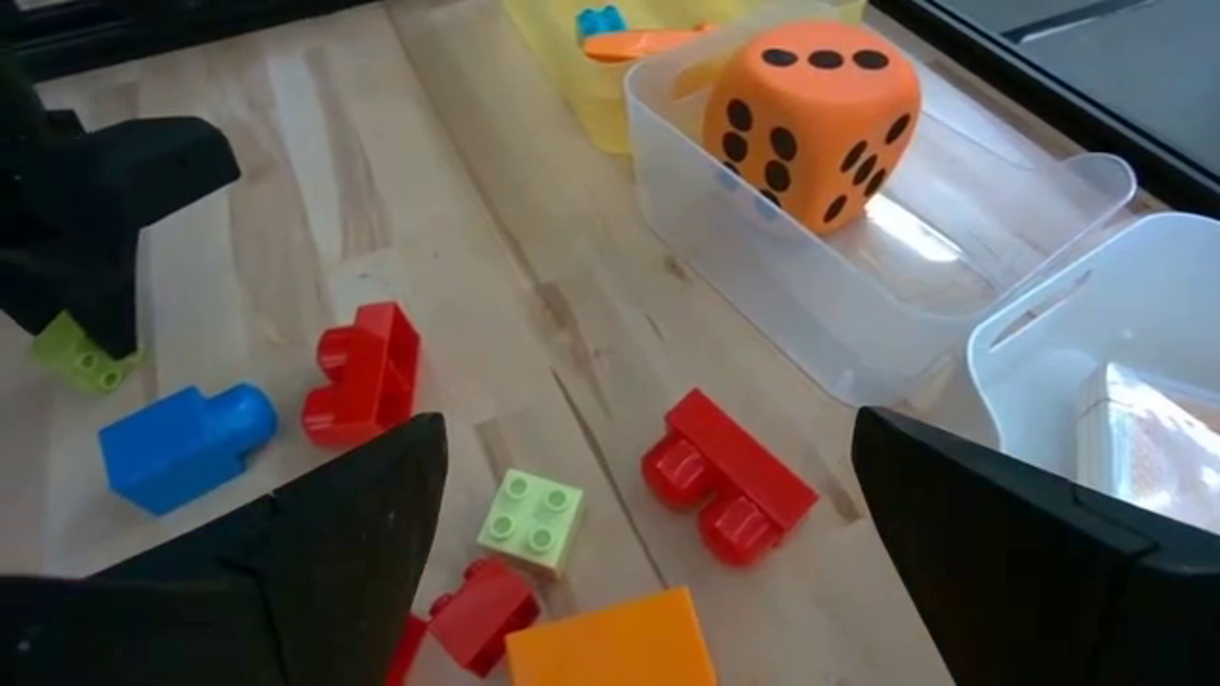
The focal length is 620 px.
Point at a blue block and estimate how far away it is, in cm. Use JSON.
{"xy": [176, 446], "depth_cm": 24.4}
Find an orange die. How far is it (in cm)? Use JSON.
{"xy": [811, 115], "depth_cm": 27.5}
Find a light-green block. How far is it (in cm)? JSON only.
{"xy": [530, 523], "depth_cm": 23.4}
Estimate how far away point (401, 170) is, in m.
0.386
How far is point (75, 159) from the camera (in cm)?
21.1
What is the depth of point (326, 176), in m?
0.385
